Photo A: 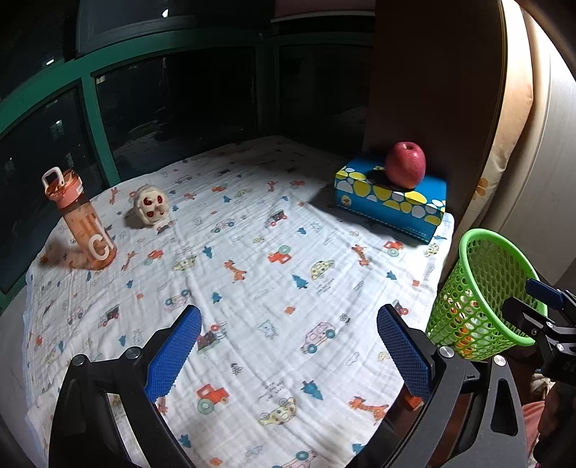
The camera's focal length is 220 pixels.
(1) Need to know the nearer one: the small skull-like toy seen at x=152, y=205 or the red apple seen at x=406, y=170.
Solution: the red apple
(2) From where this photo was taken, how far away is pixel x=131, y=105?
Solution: 40.3 centimeters
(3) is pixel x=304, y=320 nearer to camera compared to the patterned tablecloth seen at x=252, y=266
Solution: yes
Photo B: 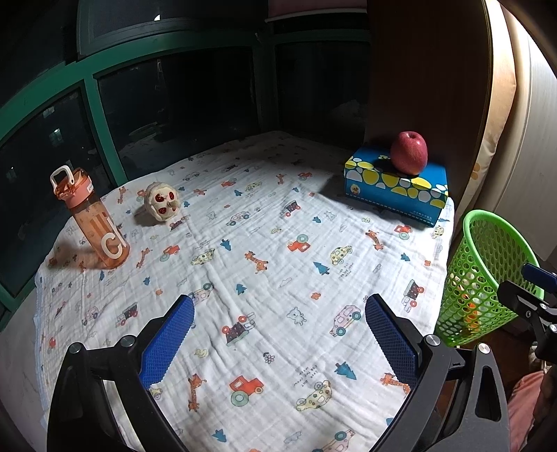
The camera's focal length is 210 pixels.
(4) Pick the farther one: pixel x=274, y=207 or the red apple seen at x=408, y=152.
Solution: pixel x=274, y=207
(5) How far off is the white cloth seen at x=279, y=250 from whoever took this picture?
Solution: 35.9 centimeters
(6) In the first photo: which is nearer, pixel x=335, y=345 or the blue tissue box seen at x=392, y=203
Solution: pixel x=335, y=345
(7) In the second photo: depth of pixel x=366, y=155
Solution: 42.1 centimeters
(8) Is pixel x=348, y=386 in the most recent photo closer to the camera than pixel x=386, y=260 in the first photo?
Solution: yes
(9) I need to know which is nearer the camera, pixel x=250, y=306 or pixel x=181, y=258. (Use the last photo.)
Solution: pixel x=250, y=306
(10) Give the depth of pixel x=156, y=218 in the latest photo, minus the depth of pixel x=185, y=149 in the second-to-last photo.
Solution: -19.7 centimeters
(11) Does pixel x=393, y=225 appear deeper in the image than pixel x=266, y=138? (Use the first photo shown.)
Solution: no
